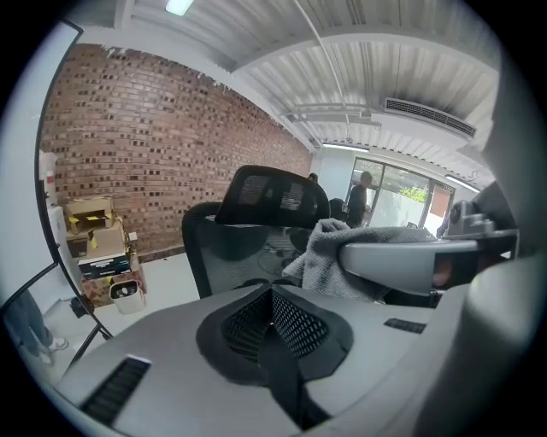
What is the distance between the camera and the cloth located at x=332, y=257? The estimated depth of the cloth located at x=332, y=257 from the camera is 0.10 meters.
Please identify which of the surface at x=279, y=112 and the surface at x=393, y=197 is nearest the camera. Between the surface at x=279, y=112 and the surface at x=393, y=197, the one that comes first in depth is the surface at x=279, y=112.
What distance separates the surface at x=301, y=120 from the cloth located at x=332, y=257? The straight-line distance between the surface at x=301, y=120 and the cloth located at x=332, y=257 is 2.89 meters.
